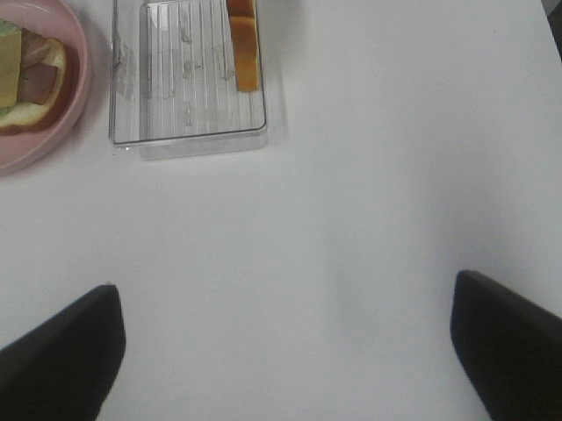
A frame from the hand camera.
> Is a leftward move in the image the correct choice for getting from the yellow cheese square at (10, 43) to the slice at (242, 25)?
no
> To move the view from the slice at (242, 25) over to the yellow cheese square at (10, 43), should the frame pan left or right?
left
